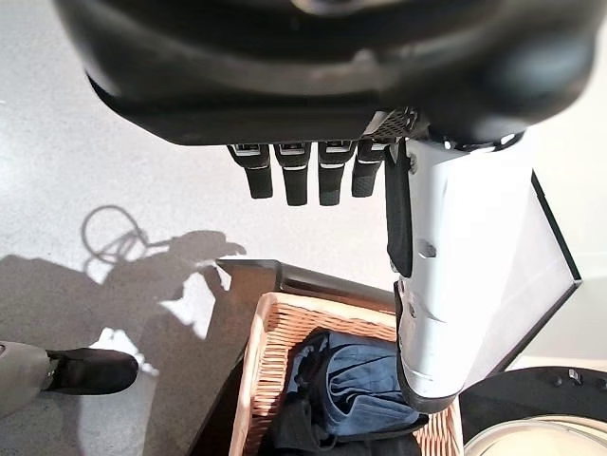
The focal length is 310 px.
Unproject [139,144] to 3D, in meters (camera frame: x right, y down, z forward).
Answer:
(-0.315, -0.143, 0.553)

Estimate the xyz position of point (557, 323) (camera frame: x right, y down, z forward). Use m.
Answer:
(0.790, 0.323, 0.986)

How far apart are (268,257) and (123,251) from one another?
0.25m

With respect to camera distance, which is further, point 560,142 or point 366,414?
point 560,142

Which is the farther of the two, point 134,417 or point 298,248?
point 298,248

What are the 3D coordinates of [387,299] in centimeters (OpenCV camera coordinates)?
(8.4, 8.6, 34.6)

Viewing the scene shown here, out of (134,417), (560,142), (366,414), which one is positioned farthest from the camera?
(560,142)

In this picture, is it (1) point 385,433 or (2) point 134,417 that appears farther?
(2) point 134,417

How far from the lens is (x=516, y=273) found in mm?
1069

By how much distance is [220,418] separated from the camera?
323 mm

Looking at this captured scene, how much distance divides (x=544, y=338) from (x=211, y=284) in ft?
3.27

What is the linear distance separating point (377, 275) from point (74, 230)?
61.2 cm

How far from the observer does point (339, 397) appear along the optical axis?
0.24 meters

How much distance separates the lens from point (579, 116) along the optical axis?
3.542 ft

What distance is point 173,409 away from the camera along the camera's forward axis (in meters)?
0.47

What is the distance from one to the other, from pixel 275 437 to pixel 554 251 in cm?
139.6

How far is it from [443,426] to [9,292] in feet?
1.88

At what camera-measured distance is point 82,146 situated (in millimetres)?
507

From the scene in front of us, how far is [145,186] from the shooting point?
54.0cm

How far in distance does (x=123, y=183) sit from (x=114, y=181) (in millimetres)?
14

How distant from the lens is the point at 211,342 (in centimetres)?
52.5

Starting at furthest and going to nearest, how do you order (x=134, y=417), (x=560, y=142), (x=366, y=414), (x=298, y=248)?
(x=560, y=142)
(x=298, y=248)
(x=134, y=417)
(x=366, y=414)

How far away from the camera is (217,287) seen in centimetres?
55.6
